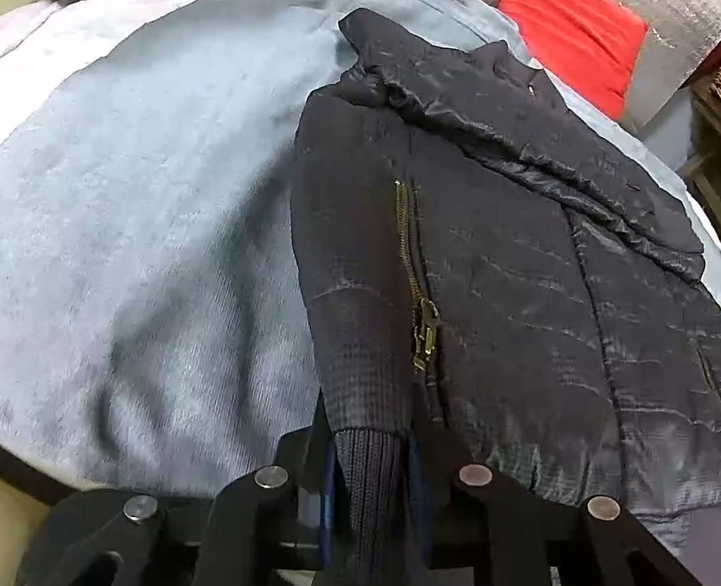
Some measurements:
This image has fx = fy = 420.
**Give the depth of the jacket seen at (538, 255) relative to the camera.
Options: 11 inches | 8 inches**
11 inches

**Does the gap between the lens and the pale grey-blue blanket seen at (105, 239) exceed 13 inches?
Options: No | Yes**
No

**Estimate the depth separation of the bright red cushion seen at (572, 20) relative to pixel (534, 115).
Options: 15 inches | 10 inches | 7 inches**
15 inches

